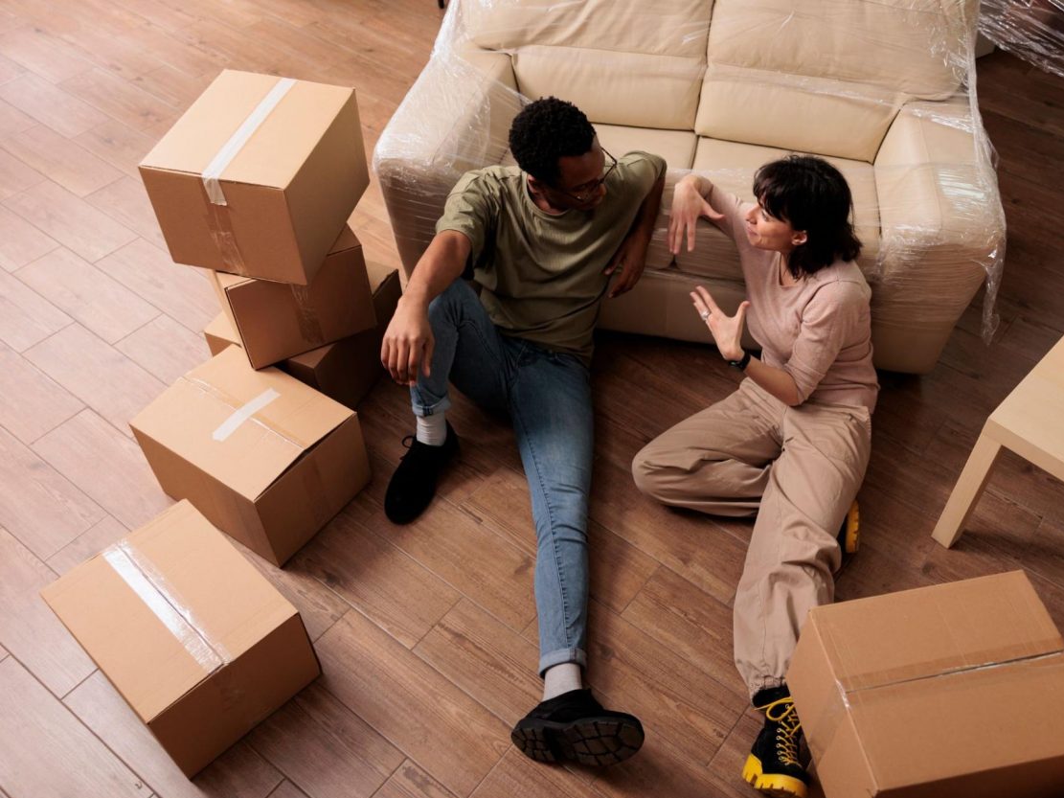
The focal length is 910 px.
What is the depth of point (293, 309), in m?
1.848
